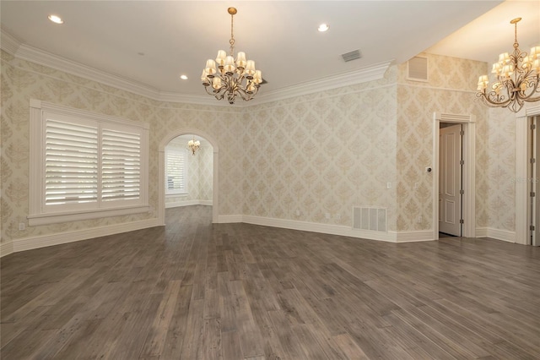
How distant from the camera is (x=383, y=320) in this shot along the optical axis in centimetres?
223

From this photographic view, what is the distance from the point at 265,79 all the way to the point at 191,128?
262cm

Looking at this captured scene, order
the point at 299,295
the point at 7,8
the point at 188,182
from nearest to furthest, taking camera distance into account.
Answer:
the point at 299,295 < the point at 7,8 < the point at 188,182

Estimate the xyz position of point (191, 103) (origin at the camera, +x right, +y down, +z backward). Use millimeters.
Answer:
(-2272, -2223, -7000)

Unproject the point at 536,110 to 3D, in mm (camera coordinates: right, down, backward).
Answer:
(5298, -1385, -4785)

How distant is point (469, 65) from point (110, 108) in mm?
8406

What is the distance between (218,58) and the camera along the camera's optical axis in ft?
11.0

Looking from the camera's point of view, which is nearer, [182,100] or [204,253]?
[204,253]

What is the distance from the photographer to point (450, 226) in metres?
5.88

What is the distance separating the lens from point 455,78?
5.40 metres

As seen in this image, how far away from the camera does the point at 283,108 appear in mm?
6559

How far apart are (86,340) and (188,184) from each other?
33.8 ft

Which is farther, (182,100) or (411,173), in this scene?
(182,100)

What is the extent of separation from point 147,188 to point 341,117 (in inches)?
209

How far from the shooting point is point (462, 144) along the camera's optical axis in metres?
5.66

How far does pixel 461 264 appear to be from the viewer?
375cm

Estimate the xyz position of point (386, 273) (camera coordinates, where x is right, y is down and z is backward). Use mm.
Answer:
(1629, 1300, -3352)

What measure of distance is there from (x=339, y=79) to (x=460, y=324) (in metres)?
5.02

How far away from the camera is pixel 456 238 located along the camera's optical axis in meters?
5.41

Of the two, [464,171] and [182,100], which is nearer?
[464,171]

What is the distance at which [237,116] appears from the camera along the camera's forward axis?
729 centimetres

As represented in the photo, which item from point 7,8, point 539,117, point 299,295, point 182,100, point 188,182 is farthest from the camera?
point 188,182

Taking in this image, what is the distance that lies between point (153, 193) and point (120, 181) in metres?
0.92
